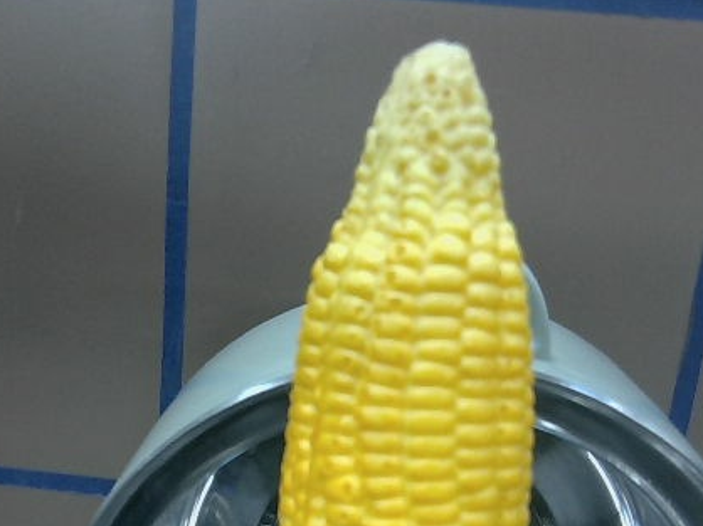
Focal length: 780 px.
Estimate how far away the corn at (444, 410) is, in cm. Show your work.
Physical size ≈ 4.4 cm
Edge pixels: (292, 400), (532, 417)
Size in pixels = √((532 − 292)² + (417 − 400)²) = 241 px
Depth = focal length × physical size / size in pixels = 780 × 4.4 / 241 = 14.2 cm
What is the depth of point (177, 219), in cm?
35.1
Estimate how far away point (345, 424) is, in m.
0.138
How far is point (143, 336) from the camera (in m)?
0.365
